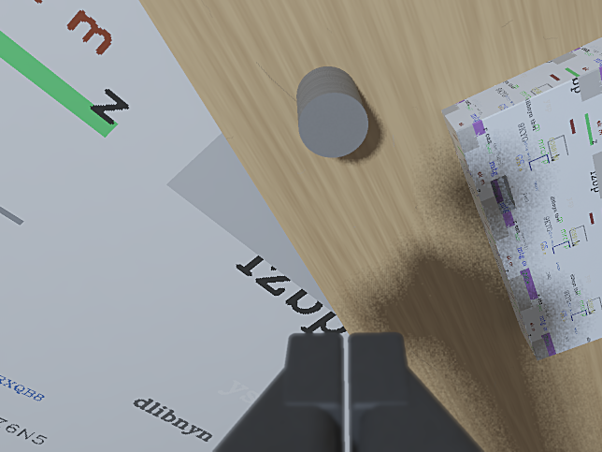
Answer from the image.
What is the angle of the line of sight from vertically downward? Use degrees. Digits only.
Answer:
35
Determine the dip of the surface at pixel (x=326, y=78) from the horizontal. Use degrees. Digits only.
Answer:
90
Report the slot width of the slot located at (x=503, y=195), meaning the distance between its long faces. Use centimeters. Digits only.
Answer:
0.8
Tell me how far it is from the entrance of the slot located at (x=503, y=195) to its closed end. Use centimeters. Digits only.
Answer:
0.9
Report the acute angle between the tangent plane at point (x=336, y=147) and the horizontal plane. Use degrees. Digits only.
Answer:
0
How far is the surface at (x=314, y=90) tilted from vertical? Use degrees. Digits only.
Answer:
0
